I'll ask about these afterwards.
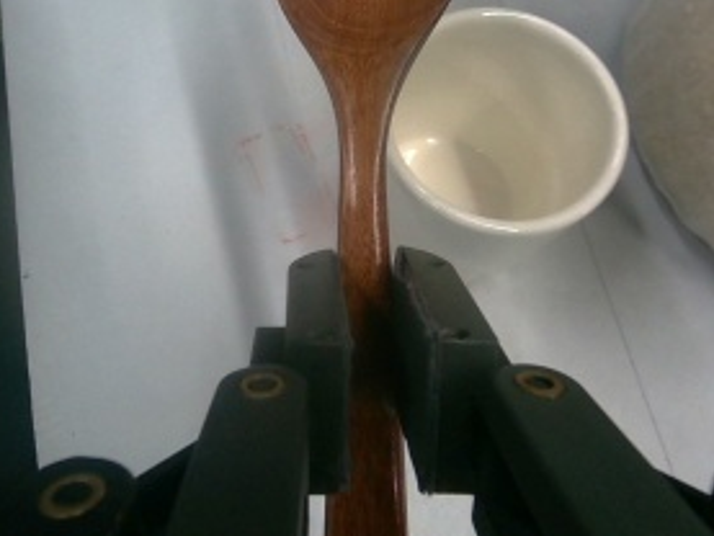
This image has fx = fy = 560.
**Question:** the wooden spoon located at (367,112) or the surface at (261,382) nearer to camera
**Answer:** surface at (261,382)

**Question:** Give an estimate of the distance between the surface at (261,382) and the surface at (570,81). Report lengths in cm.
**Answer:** 12.6

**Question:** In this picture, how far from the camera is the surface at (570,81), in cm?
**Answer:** 15.4

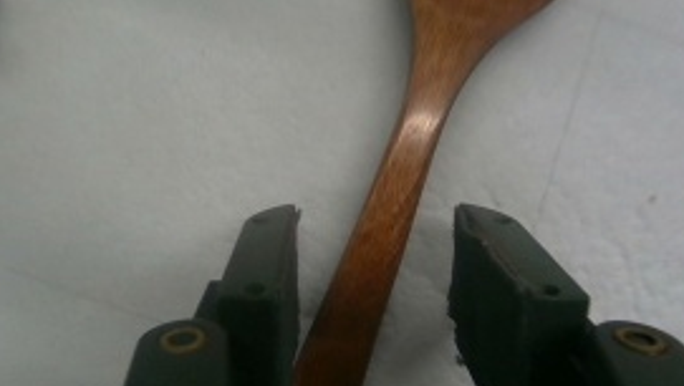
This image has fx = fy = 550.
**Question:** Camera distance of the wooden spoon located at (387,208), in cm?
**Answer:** 10.6

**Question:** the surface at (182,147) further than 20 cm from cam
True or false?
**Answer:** False

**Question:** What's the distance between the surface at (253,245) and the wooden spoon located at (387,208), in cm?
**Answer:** 3.4

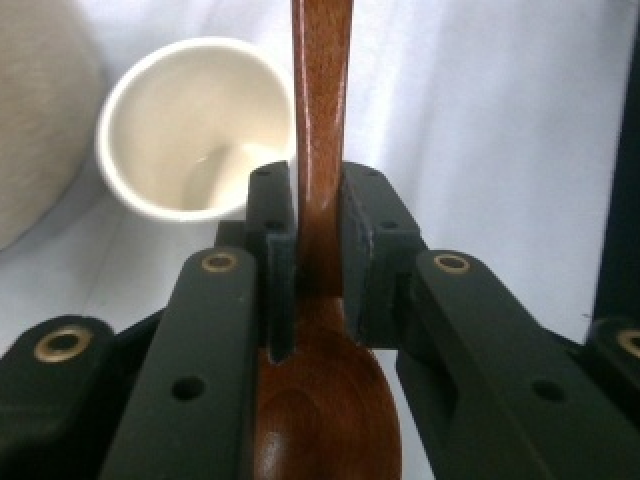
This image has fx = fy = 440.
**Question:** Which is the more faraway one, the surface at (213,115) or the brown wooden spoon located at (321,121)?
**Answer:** surface at (213,115)

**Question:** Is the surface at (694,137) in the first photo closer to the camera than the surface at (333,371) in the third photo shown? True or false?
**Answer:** False

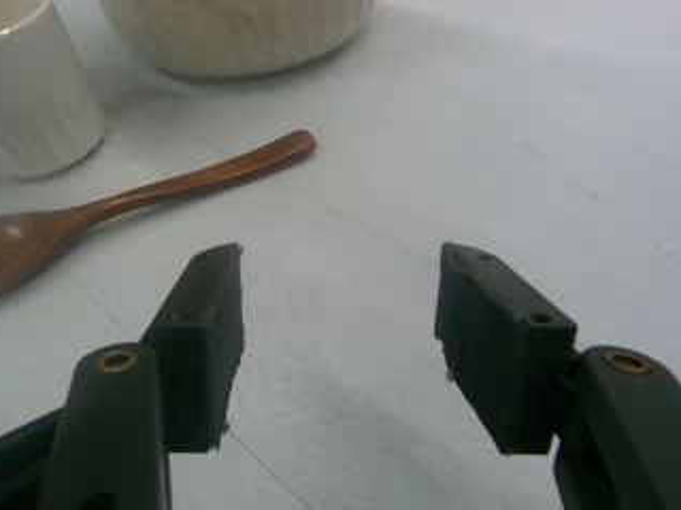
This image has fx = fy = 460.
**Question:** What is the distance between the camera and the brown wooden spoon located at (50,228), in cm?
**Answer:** 18.0

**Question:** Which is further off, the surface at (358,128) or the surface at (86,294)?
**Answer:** surface at (358,128)

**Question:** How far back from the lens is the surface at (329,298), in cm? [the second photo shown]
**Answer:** 10.4

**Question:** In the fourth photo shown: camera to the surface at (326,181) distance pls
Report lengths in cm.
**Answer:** 21.0

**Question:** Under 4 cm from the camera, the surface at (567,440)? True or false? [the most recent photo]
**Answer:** False

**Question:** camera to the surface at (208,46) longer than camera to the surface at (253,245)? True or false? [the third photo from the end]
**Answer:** True

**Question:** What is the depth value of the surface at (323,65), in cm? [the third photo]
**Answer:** 9.6

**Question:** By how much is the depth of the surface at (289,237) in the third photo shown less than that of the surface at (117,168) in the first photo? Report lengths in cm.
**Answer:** 11.4

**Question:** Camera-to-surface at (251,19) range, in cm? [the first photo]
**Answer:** 22.0

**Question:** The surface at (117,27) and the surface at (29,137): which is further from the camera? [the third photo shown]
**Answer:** surface at (117,27)

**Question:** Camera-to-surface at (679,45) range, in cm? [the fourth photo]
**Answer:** 27.8

